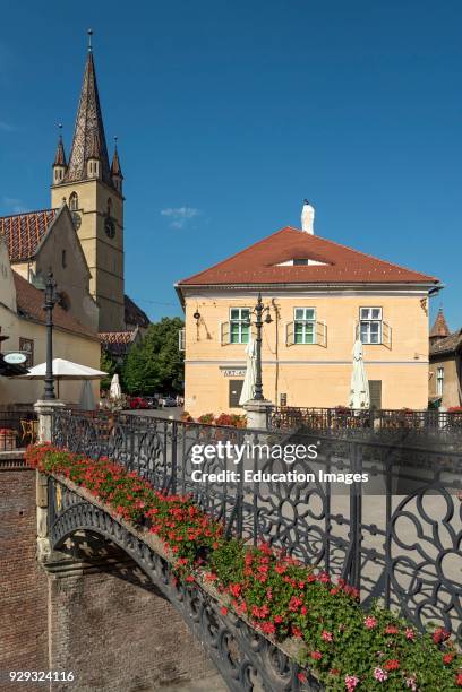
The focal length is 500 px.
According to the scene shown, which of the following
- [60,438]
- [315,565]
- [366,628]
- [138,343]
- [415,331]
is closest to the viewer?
[366,628]

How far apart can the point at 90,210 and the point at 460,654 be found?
6631 cm

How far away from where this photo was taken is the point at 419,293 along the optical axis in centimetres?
2272

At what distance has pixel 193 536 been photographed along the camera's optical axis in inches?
203

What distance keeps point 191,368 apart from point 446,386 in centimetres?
1565

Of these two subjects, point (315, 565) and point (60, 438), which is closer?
point (315, 565)

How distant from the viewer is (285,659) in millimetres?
3979

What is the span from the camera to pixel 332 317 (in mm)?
23219

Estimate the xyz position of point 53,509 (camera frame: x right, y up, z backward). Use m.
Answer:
(-4.03, -3.72, -11.48)

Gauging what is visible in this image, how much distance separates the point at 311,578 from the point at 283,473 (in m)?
1.00

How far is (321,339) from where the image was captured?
23.2 meters

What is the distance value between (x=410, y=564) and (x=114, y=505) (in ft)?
14.9

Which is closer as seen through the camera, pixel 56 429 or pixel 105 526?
pixel 105 526

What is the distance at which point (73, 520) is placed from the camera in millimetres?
9938

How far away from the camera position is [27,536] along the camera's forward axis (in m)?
11.9

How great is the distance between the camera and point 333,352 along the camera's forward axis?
23.2 meters

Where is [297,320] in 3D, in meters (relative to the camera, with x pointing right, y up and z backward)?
(3.08, 1.18, -23.42)

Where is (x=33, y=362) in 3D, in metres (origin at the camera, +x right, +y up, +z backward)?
(-8.55, -0.71, -21.81)

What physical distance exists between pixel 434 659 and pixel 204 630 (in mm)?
2917

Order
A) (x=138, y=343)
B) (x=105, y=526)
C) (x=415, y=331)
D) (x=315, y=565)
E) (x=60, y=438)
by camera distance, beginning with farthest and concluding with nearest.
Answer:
(x=138, y=343) > (x=415, y=331) > (x=60, y=438) > (x=105, y=526) > (x=315, y=565)

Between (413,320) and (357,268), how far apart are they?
352 centimetres

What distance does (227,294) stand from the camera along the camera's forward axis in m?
23.7

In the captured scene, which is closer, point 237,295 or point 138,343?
point 237,295
